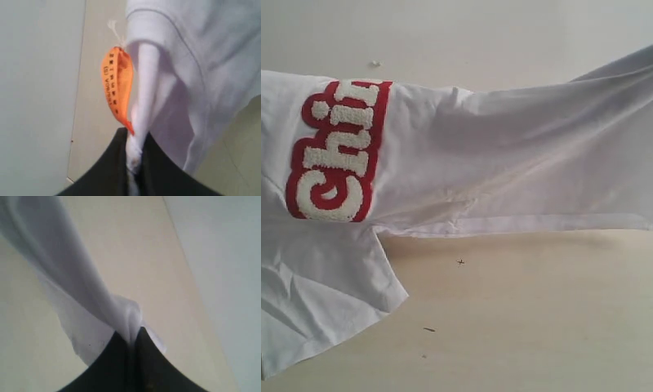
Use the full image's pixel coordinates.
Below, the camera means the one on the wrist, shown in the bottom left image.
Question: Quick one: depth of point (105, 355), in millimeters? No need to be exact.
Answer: The range from the camera to point (105, 355) is 84 mm.

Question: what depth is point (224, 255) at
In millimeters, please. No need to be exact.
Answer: Point (224, 255) sits 436 mm from the camera.

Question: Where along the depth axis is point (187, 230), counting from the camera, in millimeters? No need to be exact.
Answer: The depth at point (187, 230) is 500 mm.

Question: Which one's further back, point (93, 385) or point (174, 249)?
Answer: Looking at point (93, 385) and point (174, 249), the one further back is point (174, 249).

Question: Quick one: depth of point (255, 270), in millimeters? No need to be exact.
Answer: The depth at point (255, 270) is 390 mm.

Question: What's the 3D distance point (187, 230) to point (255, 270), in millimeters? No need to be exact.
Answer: Taking depth into account, point (187, 230) and point (255, 270) are 184 mm apart.

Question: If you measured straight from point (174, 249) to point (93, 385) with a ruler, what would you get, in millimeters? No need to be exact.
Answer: Measured in 3D, the distance from point (174, 249) to point (93, 385) is 504 mm.

